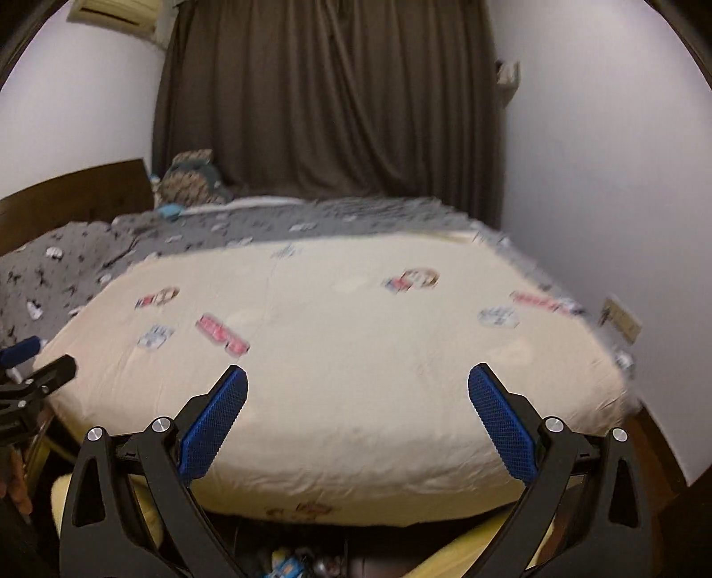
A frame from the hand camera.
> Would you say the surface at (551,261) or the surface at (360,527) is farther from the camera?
surface at (551,261)
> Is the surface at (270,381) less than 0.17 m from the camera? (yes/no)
no
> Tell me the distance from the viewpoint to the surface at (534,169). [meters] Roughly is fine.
1.3
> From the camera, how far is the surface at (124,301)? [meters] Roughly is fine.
0.5
